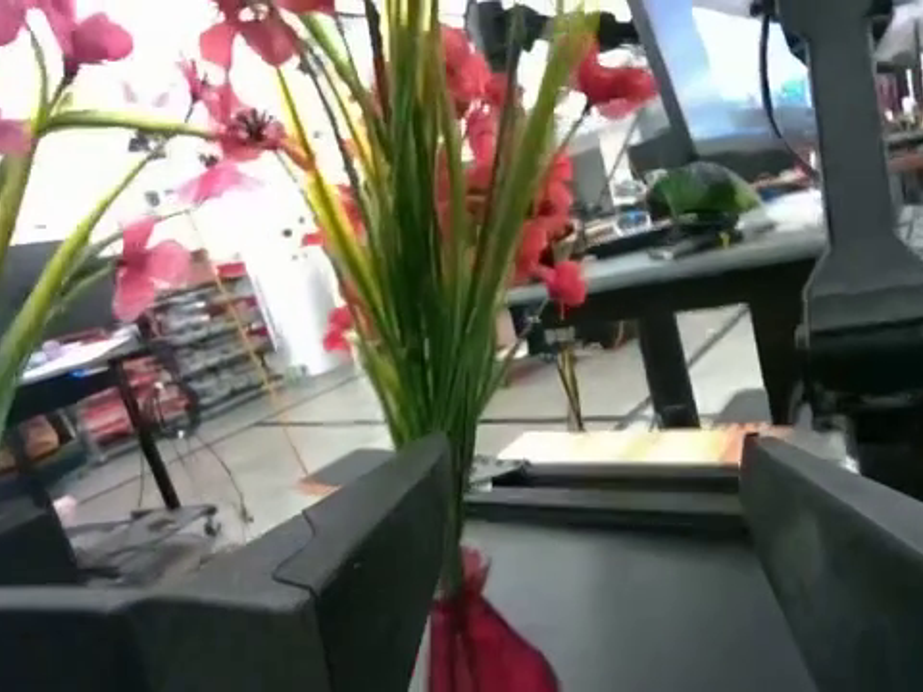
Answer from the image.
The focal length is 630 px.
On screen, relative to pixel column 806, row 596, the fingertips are higher.
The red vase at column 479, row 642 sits 7.9 in from the gripper's fingertips.
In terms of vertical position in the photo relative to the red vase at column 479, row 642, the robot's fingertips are further up.
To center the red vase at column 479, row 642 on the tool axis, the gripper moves 1.5 in to the left and 6.3 in down.
